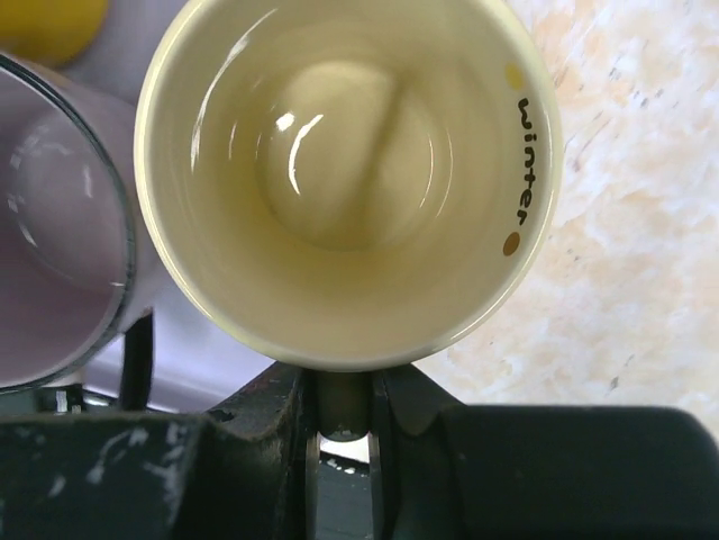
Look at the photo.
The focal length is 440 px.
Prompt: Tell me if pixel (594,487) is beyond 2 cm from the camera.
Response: yes

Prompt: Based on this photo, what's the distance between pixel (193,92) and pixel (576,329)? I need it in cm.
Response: 20.7 cm

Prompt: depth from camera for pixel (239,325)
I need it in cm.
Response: 9.0 cm

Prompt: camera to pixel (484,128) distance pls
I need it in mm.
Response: 106 mm

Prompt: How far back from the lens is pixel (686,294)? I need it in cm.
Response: 22.3 cm

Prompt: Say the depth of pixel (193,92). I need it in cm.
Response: 9.4 cm

